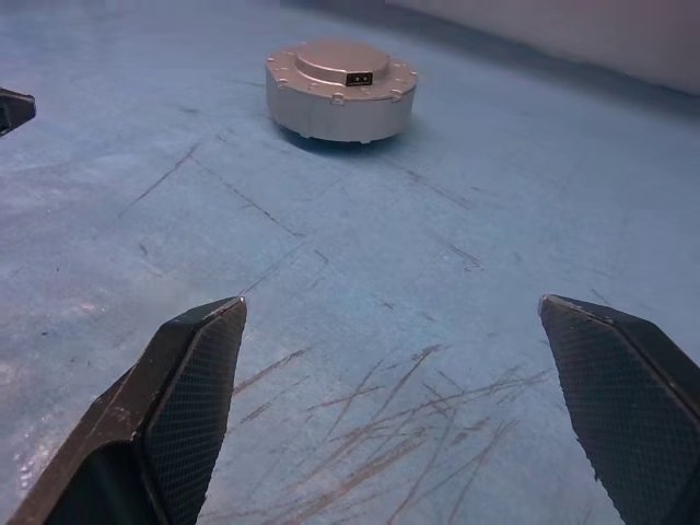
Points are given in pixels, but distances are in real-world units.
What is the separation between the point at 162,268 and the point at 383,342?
9.9 cm

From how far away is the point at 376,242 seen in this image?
20.9 centimetres

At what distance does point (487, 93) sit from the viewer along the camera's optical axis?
36.3cm

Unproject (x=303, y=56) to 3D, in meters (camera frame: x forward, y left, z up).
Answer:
(0.259, 0.025, 0.125)

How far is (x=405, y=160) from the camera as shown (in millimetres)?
270

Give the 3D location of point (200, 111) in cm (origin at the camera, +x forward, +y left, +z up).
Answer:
(29.2, 9.9, 10.4)

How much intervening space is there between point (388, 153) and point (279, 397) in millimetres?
180

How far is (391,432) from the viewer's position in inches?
5.52

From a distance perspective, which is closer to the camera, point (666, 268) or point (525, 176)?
point (666, 268)

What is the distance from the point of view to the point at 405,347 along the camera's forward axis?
0.164 metres

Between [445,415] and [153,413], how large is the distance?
0.356 feet

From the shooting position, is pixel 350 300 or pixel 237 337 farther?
pixel 350 300

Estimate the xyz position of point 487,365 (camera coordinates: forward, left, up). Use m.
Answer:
(0.163, -0.053, -0.039)

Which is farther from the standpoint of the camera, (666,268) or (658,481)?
(666,268)

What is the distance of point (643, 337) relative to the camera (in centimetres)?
7.2

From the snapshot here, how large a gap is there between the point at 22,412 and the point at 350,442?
104 mm

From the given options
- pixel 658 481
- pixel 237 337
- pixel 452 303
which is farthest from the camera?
pixel 452 303

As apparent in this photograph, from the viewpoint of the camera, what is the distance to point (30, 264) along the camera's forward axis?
0.179m

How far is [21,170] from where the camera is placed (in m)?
0.223

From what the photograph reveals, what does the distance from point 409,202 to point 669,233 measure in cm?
14.6

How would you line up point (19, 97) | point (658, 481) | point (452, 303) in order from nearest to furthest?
point (658, 481)
point (19, 97)
point (452, 303)

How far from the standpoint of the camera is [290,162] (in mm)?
256

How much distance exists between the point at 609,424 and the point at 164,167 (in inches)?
9.24
